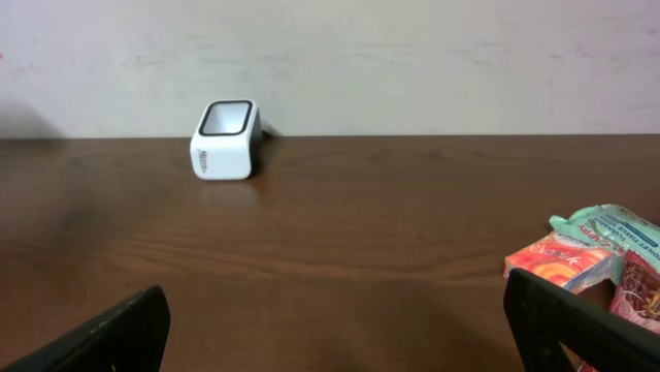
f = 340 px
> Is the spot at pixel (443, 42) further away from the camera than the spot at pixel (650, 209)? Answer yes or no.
yes
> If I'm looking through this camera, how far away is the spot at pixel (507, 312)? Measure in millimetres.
95 mm
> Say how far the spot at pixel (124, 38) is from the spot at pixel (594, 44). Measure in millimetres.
739 mm
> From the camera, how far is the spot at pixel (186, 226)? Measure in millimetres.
408 mm
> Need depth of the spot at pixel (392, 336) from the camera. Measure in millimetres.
269 mm
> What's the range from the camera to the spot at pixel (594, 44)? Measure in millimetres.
493 mm
